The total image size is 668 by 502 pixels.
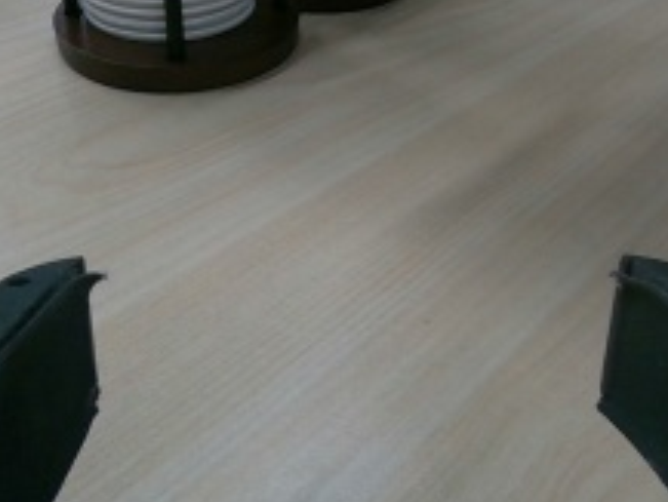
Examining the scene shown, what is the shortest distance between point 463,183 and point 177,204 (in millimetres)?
96

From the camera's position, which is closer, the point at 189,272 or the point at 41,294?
the point at 41,294

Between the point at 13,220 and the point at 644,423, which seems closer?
the point at 644,423

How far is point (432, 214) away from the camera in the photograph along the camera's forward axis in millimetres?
218

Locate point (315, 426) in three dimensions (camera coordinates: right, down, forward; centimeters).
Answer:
(-0.5, 4.1, 15.8)

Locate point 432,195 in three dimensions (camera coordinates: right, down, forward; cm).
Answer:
(3.2, -1.8, 22.5)

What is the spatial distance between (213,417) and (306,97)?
5.89 inches

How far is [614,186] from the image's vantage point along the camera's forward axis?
0.770ft

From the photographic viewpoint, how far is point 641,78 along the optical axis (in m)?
0.293

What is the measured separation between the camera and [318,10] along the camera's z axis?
324 millimetres

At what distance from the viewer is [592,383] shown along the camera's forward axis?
17.3cm

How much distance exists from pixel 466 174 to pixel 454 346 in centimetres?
7.8

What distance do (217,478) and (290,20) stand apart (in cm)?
21.0

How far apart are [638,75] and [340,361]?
207 mm

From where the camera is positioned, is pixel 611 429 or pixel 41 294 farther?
pixel 611 429

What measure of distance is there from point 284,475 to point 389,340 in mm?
47

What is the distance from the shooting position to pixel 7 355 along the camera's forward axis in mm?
71

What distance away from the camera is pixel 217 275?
0.191 m

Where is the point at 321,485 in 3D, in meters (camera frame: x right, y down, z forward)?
(-0.003, 0.051, 0.147)

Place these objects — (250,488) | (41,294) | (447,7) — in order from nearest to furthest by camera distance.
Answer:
(41,294)
(250,488)
(447,7)

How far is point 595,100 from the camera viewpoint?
0.908 feet

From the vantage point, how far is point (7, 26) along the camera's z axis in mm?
299

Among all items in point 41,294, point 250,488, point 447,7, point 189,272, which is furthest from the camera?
point 447,7
